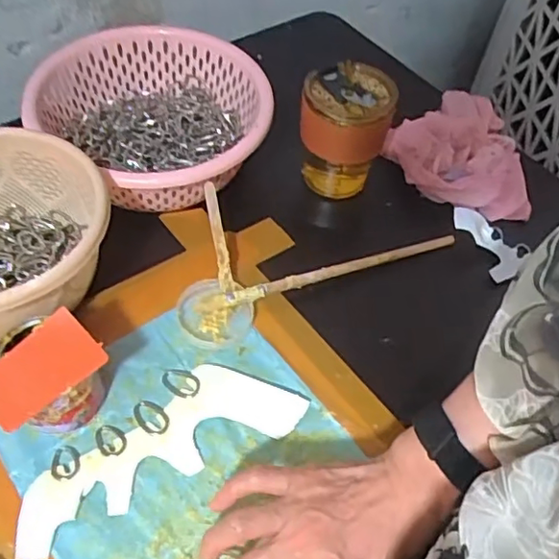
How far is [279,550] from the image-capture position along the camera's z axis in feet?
1.167

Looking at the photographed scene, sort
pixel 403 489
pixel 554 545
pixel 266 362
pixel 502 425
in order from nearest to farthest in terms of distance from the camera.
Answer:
pixel 554 545 → pixel 502 425 → pixel 403 489 → pixel 266 362

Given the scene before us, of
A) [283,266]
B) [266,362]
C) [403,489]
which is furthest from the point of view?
[283,266]

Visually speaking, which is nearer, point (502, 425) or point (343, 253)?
point (502, 425)

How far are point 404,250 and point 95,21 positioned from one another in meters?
0.392

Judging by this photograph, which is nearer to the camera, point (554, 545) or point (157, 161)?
point (554, 545)

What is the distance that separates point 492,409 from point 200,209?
0.347 meters

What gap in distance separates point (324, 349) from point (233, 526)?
18.7 cm

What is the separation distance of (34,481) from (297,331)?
0.233 metres

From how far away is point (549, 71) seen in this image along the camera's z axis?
32.40 inches

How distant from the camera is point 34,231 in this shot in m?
0.526

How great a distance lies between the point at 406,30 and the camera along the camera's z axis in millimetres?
919

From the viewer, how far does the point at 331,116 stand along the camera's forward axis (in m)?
0.524

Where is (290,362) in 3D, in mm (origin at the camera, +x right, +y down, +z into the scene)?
(9, 70, 504)

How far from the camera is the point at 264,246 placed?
56.5cm

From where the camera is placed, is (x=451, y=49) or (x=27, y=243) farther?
(x=451, y=49)

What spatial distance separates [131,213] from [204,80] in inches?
6.83

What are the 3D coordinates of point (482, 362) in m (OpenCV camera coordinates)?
(0.109, 0.045, 0.321)

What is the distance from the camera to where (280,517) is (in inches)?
14.37

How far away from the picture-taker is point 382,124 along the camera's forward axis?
52.6 cm

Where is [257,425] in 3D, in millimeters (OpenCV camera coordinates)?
(-17, 115, 467)

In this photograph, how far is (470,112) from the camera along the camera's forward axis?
0.654m

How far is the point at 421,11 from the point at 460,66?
0.155 metres
